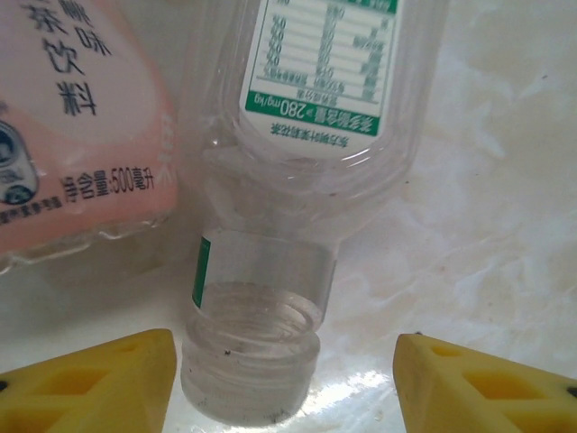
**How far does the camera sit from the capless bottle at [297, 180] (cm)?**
~8.4 centimeters

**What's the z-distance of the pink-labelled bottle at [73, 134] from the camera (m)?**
~0.060 meters

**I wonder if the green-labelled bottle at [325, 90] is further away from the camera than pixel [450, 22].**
no

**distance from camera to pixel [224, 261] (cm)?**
~9.5 centimeters

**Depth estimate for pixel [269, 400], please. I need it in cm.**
~9.7 centimeters

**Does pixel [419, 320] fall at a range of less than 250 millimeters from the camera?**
yes

